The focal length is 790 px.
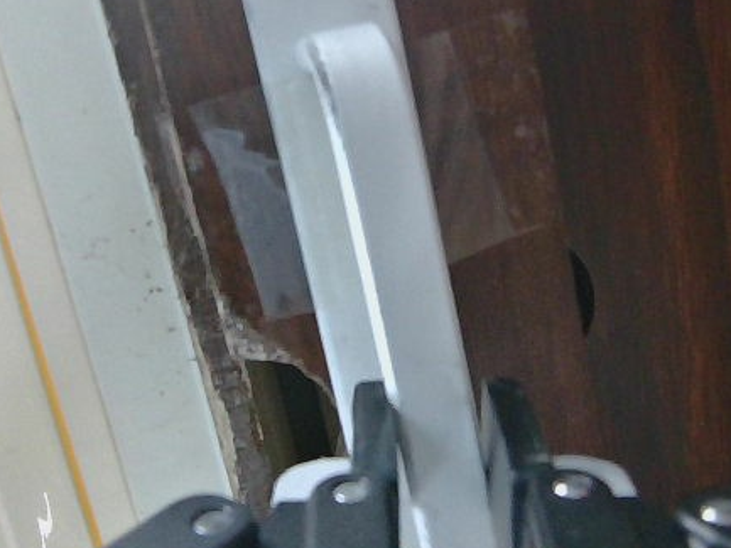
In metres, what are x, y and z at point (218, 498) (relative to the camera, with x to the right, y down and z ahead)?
(-0.020, 0.030, 0.109)

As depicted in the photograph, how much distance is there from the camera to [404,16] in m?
0.204

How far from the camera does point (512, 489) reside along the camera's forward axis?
124mm

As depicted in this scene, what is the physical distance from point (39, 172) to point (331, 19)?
95mm

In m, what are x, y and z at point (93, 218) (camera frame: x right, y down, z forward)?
(-0.072, -0.015, 0.211)

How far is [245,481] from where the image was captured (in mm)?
225

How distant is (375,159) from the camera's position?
0.141 metres

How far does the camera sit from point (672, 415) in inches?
9.29

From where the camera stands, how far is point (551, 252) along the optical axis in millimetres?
221

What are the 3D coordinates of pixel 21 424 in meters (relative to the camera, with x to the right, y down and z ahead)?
(-0.093, 0.041, 0.220)

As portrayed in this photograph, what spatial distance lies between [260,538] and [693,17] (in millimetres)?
182

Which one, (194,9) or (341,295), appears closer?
(341,295)

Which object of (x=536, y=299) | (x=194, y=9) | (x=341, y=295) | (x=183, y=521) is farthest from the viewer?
(x=536, y=299)

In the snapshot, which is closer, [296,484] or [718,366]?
[296,484]

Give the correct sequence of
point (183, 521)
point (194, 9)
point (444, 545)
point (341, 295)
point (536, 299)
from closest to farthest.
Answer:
point (183, 521), point (444, 545), point (341, 295), point (194, 9), point (536, 299)

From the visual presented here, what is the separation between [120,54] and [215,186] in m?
0.041

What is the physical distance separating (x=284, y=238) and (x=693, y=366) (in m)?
0.127

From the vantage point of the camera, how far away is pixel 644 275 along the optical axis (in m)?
0.227

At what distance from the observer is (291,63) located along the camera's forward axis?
6.37 inches

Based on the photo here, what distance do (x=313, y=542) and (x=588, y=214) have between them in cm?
14.9

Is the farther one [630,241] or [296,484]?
[630,241]

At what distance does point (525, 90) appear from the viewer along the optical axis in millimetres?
212

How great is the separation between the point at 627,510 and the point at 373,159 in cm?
7.0
